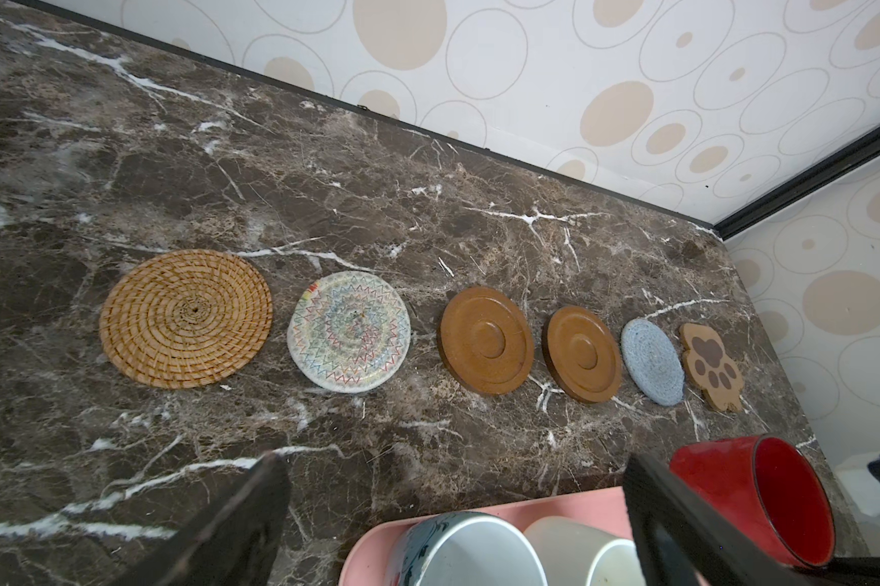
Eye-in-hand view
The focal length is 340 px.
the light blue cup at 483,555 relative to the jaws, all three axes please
0.018 m to the right, 0.153 m down, 0.059 m forward
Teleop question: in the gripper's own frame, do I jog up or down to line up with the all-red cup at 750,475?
down
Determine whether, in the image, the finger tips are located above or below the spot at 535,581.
above
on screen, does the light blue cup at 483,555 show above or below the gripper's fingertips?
below
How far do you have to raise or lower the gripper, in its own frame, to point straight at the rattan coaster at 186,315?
0.049 m down
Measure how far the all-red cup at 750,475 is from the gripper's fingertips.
0.309 m
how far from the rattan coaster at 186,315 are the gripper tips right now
0.266 m
